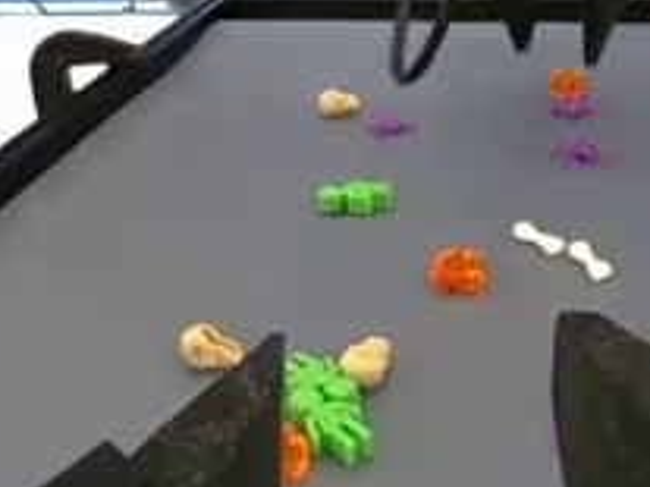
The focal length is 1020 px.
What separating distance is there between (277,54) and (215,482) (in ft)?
2.14

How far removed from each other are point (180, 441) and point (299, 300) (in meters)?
0.35

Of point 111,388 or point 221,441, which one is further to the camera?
point 111,388

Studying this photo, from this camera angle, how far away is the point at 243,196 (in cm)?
51.7

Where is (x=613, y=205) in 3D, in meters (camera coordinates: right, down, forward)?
(0.135, -0.018, 0.477)

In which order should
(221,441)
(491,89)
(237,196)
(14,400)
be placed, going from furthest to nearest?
(491,89) → (237,196) → (14,400) → (221,441)

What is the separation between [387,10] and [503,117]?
220 millimetres

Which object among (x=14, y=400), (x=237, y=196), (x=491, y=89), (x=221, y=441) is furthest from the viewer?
(x=491, y=89)

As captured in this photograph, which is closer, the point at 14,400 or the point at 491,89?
the point at 14,400

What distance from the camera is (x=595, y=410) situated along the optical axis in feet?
0.30

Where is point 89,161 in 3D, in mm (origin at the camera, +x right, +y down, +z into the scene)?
(-133, -46, 570)

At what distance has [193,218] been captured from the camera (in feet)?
1.64

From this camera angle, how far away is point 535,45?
68.0cm

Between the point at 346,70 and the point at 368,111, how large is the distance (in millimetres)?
75

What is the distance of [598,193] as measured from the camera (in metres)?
0.49

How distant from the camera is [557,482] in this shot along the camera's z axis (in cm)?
32.2

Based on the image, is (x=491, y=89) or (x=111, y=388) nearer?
(x=111, y=388)

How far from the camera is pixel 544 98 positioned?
596 millimetres

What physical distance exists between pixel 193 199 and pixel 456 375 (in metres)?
0.20

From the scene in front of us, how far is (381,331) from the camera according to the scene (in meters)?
0.40

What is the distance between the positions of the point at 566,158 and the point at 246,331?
21.0 cm

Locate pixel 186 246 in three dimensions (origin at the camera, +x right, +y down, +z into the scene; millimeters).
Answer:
(-65, 1, 474)

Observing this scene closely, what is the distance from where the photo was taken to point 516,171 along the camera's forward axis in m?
0.52
